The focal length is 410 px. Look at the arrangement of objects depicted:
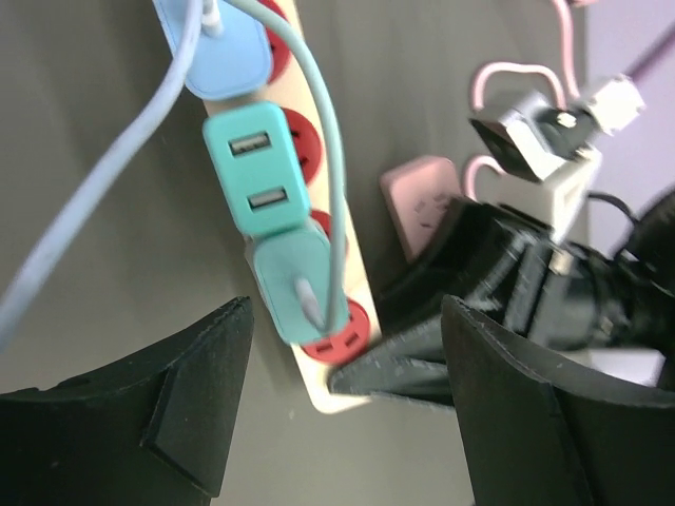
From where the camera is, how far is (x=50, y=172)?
0.152 meters

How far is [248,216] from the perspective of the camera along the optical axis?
135 millimetres

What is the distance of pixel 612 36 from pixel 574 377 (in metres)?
0.633

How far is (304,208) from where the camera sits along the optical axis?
0.137 meters

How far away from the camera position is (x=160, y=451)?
0.079 m

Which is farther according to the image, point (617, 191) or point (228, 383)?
point (617, 191)

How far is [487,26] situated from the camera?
35.0cm

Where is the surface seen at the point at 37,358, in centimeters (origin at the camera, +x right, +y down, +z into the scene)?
(-11.5, 4.0, 15.3)

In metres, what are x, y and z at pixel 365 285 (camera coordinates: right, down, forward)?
(0.011, 0.015, 0.199)

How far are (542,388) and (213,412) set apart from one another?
80 mm

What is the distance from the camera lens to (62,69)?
0.152m

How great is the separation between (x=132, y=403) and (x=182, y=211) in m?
0.132

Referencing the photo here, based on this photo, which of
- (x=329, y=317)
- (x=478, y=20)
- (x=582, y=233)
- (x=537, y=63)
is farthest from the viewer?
(x=582, y=233)

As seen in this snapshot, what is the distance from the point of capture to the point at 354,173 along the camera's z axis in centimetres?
25.7

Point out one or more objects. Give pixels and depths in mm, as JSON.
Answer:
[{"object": "teal plug", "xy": [293, 283], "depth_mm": 150}, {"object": "teal USB adapter", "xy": [258, 174], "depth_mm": 130}, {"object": "strip", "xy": [335, 395], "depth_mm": 216}, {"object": "pale blue plug", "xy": [227, 53], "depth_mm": 119}]

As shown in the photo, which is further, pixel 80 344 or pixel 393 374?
pixel 393 374

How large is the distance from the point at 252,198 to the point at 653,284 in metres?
0.214

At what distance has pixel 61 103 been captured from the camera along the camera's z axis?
0.503 ft
